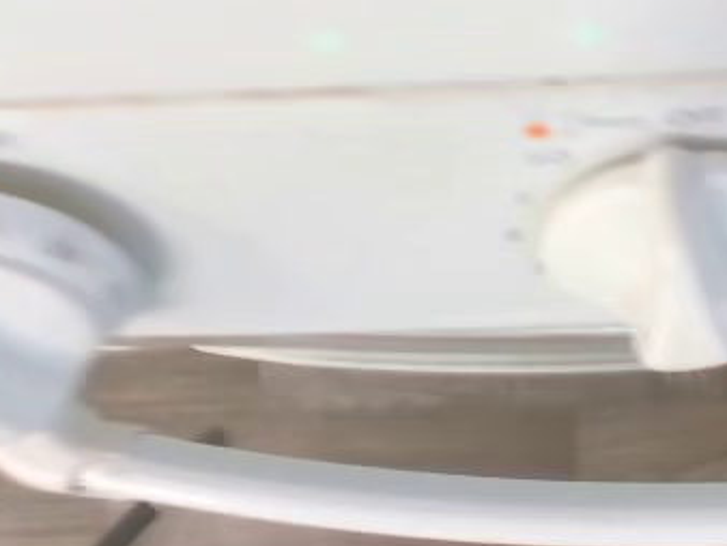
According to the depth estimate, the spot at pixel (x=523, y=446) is 1119 millimeters from the camera.
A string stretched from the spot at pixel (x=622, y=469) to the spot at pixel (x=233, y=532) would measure 341 millimeters.
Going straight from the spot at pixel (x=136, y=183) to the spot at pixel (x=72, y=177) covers 11 millimeters.
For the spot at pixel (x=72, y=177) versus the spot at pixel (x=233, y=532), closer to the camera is the spot at pixel (x=72, y=177).
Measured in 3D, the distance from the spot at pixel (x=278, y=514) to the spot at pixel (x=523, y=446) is 809 millimeters.
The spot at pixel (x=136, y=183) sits 232 millimeters from the camera.
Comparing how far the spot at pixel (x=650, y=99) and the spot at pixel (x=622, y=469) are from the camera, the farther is the spot at pixel (x=622, y=469).
